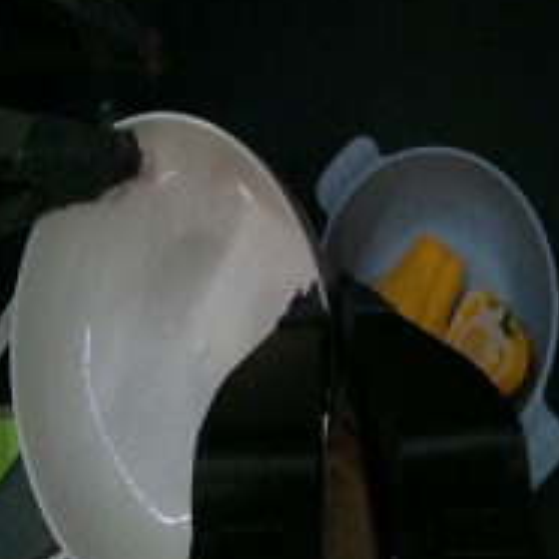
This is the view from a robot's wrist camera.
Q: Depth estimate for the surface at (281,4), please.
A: I'd say 34.4 centimetres.
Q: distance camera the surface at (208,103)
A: It's about 35.7 centimetres away.
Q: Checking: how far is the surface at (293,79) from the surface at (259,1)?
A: It's about 6.3 centimetres.
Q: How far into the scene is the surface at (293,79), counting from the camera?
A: It's roughly 32.9 centimetres from the lens.
